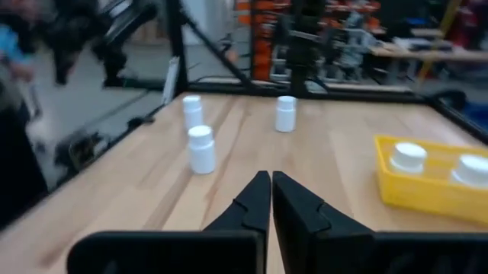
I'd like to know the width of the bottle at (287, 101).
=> Roughly 40 millimetres.
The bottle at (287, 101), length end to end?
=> About 77 millimetres.
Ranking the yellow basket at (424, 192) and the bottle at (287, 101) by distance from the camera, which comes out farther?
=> It would be the bottle.
